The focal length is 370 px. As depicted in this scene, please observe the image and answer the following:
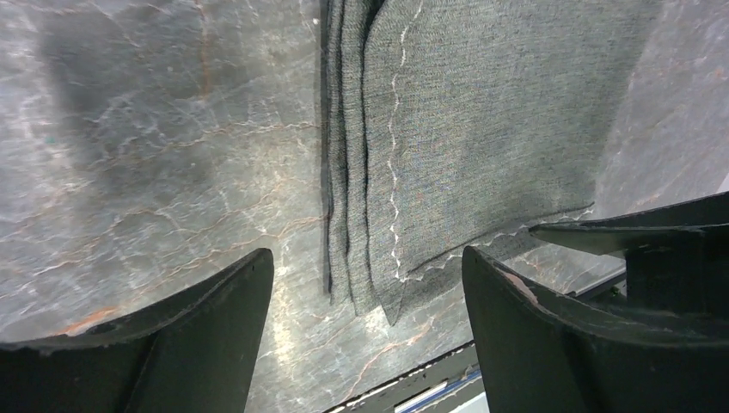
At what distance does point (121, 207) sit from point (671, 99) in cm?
45.9

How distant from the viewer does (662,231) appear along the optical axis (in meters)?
0.203

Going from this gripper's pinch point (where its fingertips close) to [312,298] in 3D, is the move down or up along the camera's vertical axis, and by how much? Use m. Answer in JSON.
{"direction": "down", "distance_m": 0.038}

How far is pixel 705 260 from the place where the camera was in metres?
0.201

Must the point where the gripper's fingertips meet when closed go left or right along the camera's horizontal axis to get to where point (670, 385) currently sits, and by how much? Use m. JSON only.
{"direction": "right", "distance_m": 0.042}

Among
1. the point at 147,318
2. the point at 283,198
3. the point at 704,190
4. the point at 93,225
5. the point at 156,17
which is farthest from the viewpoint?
the point at 704,190

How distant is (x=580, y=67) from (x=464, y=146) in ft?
0.349

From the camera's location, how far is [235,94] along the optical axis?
0.504ft

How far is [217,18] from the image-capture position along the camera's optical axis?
137 mm

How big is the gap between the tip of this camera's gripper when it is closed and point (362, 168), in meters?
0.070

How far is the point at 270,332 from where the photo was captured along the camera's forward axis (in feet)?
0.756

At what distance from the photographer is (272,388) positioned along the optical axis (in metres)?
0.259

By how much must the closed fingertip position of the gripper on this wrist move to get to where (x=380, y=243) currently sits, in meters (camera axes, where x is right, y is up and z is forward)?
(0.008, -0.004, 0.092)

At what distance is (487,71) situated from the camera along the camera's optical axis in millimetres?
217

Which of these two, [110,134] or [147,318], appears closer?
[147,318]

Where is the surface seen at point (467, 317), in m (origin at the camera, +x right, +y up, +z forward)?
(0.093, -0.106, 0.356)

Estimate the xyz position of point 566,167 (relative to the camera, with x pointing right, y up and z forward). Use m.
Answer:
(0.165, 0.034, 0.311)

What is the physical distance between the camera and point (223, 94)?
0.496ft

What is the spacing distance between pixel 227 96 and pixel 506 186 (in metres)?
0.207

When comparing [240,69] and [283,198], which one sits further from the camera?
[283,198]

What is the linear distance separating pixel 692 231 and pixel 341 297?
20.3 centimetres

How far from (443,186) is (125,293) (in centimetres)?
18.7

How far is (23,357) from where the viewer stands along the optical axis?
4.3 centimetres

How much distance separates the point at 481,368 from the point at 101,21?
16.9cm

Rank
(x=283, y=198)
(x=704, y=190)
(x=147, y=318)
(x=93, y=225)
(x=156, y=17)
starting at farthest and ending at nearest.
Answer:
(x=704, y=190) → (x=283, y=198) → (x=93, y=225) → (x=156, y=17) → (x=147, y=318)

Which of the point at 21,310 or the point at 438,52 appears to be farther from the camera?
the point at 438,52

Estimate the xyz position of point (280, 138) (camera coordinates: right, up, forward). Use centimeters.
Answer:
(-4.2, 3.2, 17.3)
